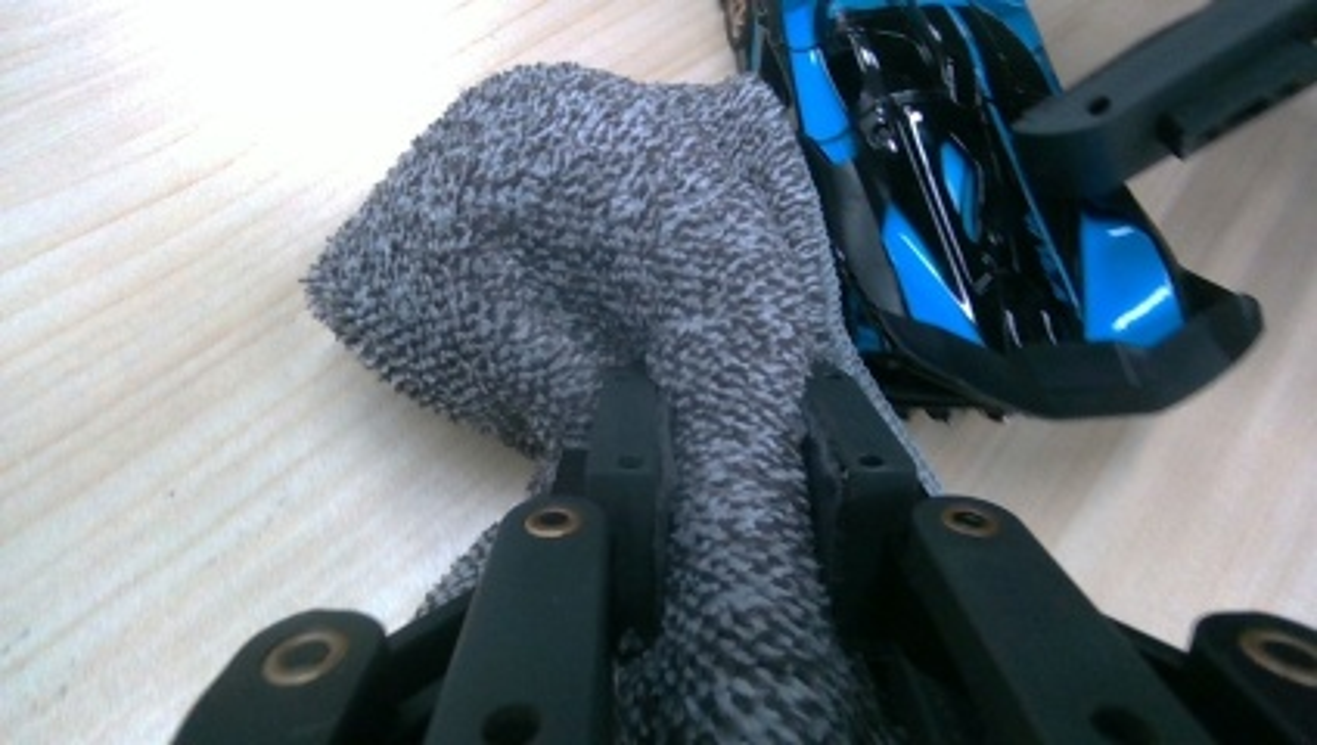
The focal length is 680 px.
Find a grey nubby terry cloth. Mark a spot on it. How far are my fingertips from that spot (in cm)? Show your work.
Where the fingertips would meet: at (716, 417), depth ≈ 11.4 cm
Grey nubby terry cloth: at (622, 296), depth ≈ 8.7 cm
Ahead = object depth - fingertip depth = 8.7 - 11.4 = -2.7 cm
Right of the fingertips ≈ -1.4 cm
Down from the fingertips ≈ -1.7 cm
Distance = √(ahead² + right² + down²) = √((-2.7)² + (-1.4)² + (-1.7)²) = 3.5 cm
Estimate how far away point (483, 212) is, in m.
0.088
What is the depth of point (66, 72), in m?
0.145
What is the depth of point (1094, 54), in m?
0.192
